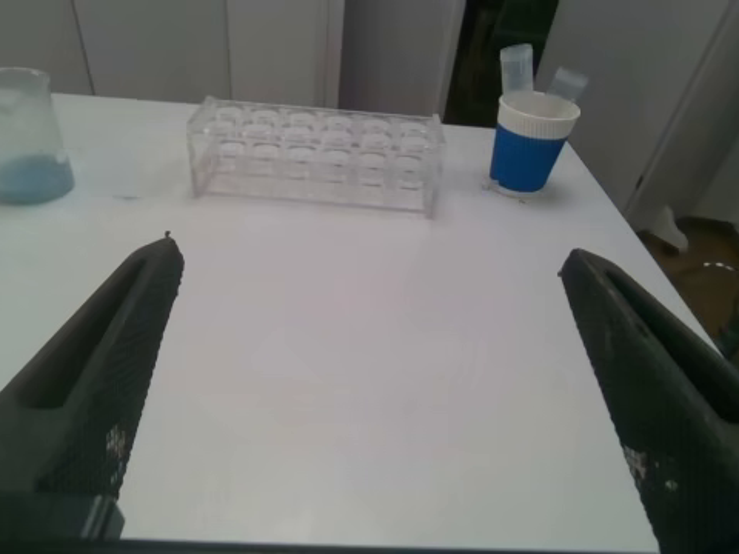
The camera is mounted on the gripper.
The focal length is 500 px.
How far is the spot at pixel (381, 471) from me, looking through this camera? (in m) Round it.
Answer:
The depth of the spot at pixel (381, 471) is 0.28 m.
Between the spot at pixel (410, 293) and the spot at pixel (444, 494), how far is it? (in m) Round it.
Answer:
The distance separating the spot at pixel (444, 494) and the spot at pixel (410, 293) is roughly 0.16 m.
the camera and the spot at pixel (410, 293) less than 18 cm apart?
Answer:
No
